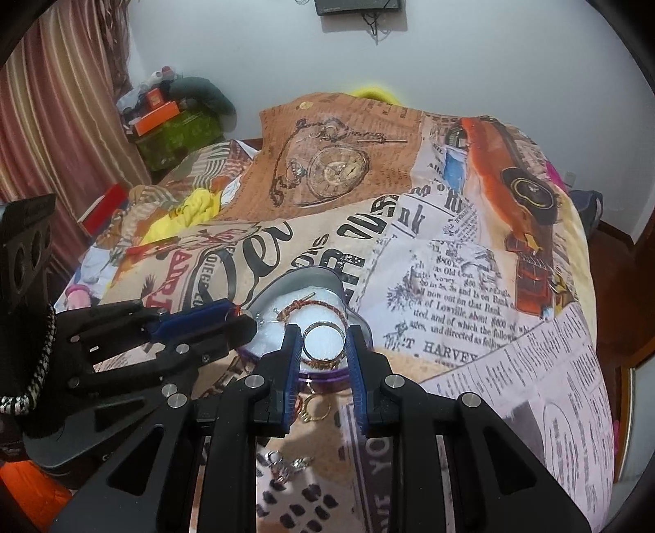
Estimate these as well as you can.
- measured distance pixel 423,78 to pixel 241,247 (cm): 122
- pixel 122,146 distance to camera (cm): 115
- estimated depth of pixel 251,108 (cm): 131
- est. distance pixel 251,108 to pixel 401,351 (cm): 163
